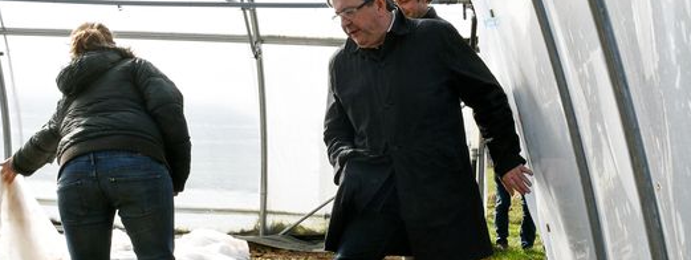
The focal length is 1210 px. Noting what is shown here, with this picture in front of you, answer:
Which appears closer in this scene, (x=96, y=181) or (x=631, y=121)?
(x=631, y=121)

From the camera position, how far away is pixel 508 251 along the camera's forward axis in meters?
9.75

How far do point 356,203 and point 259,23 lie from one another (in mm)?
6464

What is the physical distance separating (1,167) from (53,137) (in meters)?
0.60

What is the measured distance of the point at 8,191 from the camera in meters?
6.54

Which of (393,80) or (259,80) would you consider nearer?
(393,80)

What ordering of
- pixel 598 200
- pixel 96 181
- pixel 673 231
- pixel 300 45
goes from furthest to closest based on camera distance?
pixel 300 45
pixel 96 181
pixel 598 200
pixel 673 231

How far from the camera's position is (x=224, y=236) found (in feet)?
32.7

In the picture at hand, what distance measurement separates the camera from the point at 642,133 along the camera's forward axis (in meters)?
2.42

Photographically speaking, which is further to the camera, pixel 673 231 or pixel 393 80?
pixel 393 80

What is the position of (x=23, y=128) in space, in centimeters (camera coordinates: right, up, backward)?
(-312, 2, -1167)

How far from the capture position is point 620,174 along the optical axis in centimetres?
283

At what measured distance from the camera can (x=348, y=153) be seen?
4.69 metres

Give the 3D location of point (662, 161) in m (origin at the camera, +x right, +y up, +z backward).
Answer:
(0.58, -0.06, -2.25)

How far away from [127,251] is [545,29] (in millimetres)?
6235

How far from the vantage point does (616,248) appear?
3202 mm

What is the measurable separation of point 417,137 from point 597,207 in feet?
3.42

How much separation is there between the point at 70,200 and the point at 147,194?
0.36 meters

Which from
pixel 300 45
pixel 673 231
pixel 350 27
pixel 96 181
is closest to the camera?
pixel 673 231

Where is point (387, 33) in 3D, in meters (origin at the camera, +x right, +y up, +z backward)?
(0.16, 0.36, -4.56)

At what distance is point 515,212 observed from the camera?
46.6 ft

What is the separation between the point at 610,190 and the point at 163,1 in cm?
683

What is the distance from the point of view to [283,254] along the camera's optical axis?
10.7 metres
